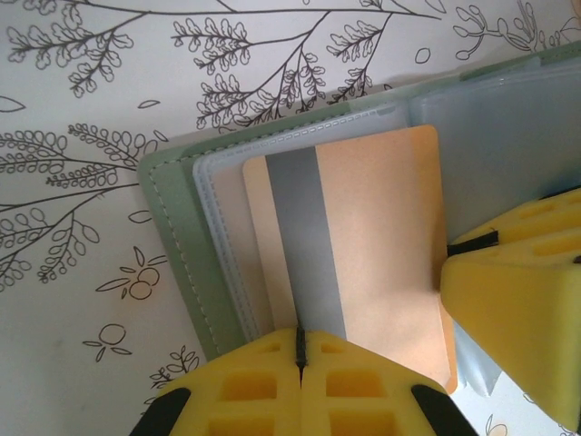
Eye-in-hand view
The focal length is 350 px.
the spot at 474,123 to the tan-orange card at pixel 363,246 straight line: 0.056 meters
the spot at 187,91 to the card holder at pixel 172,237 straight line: 0.037 meters
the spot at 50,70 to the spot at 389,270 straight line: 0.097 meters
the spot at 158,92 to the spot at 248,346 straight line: 0.064 meters
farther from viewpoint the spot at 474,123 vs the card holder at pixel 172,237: The spot at 474,123
